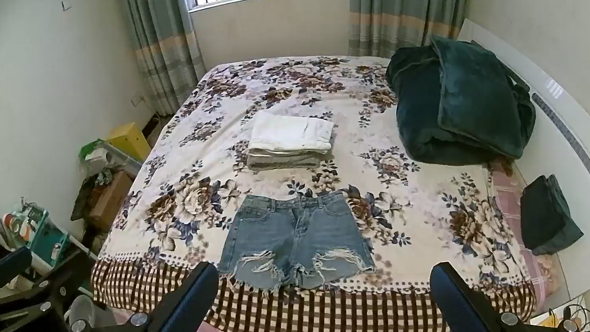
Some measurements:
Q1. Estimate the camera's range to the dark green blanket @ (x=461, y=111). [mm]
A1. Roughly 812 millimetres from the viewpoint.

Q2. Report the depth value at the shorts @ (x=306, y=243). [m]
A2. I'd estimate 0.771 metres.

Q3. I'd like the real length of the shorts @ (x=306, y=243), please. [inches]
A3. close to 17.7 inches

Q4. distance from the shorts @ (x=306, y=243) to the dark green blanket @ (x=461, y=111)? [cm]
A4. Roughly 73.3 centimetres in a straight line.

